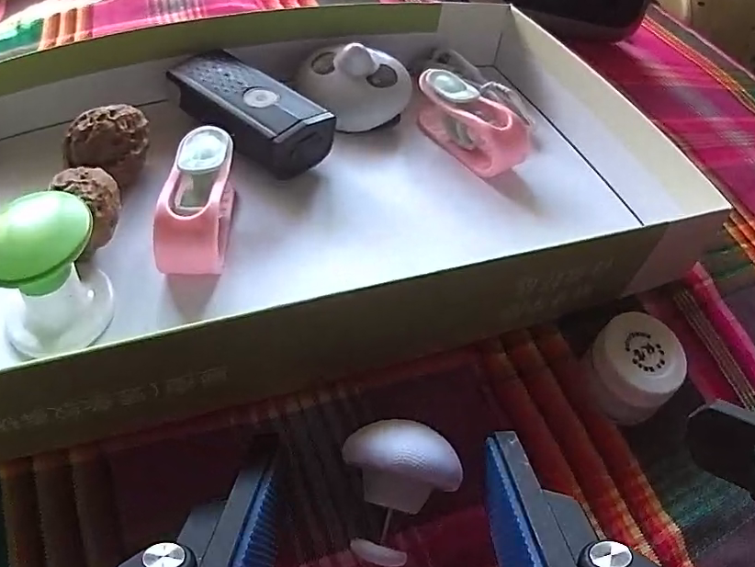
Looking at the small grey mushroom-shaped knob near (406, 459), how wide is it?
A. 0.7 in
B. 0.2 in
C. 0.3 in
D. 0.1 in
A.
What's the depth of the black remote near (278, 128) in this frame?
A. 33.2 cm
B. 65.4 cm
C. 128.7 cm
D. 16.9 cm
D.
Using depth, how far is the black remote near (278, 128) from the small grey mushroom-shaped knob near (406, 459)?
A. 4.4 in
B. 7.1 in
A.
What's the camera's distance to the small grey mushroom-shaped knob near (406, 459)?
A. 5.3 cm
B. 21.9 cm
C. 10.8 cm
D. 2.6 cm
C.
